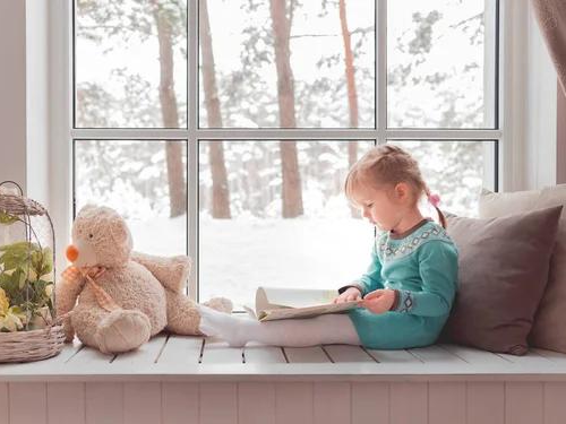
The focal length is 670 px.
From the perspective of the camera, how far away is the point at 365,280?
6.13ft

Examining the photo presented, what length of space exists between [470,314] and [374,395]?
0.38m

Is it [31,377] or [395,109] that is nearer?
[31,377]

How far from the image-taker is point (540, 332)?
5.45 feet

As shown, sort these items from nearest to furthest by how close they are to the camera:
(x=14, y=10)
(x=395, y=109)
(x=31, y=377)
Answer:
1. (x=31, y=377)
2. (x=14, y=10)
3. (x=395, y=109)

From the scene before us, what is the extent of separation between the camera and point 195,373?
55.4 inches

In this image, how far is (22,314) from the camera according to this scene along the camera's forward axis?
5.06 feet

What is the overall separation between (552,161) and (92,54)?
4.67ft

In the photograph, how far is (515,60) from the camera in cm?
212

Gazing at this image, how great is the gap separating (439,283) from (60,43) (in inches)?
52.0

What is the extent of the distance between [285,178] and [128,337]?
78 cm

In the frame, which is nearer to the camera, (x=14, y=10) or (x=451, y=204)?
(x=14, y=10)

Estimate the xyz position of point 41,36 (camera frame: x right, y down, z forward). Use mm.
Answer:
(-710, -516, 1939)

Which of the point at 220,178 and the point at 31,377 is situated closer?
the point at 31,377

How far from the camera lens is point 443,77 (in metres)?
2.15

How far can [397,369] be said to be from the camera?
1.46 m

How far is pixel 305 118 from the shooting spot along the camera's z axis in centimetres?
210

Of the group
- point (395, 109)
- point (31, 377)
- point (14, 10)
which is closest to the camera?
point (31, 377)

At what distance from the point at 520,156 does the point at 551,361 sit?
0.78m

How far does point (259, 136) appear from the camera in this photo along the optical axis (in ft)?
6.82

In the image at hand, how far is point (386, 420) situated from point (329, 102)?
3.41 ft

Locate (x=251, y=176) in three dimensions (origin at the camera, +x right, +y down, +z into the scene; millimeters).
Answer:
(-98, -110, 2094)

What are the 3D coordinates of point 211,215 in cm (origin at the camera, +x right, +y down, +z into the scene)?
(-22, 1, 208)
